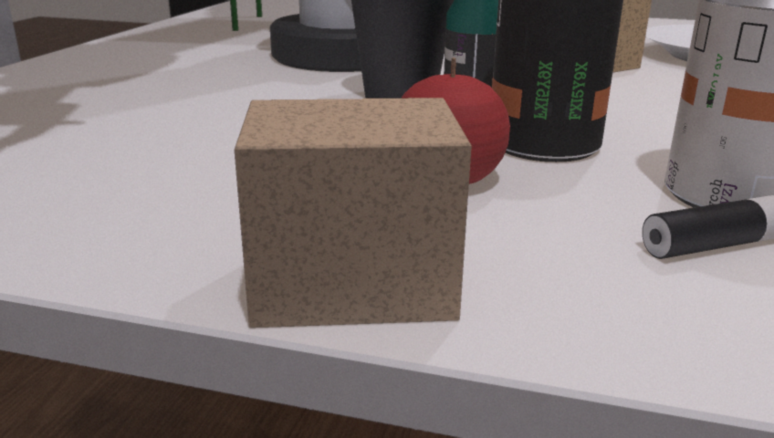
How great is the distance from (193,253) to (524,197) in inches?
7.06

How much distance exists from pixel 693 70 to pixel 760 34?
0.131 ft

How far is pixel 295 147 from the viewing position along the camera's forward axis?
0.785 feet

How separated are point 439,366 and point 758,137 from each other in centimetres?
20.9

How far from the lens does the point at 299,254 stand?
10.08 inches

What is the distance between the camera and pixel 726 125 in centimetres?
34.8

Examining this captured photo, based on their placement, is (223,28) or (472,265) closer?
(472,265)

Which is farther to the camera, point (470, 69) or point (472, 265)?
point (470, 69)

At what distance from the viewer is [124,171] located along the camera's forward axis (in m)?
0.417

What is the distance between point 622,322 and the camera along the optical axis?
275 millimetres

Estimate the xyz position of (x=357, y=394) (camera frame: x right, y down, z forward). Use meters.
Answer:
(-0.011, 0.065, 0.260)

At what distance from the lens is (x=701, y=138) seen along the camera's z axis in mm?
360

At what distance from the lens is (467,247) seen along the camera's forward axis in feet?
1.089

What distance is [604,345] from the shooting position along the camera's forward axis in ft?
0.857

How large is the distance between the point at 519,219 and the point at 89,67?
47.6 centimetres

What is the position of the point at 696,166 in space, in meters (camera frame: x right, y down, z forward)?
(0.161, -0.027, 0.366)

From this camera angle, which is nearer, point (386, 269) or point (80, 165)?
point (386, 269)
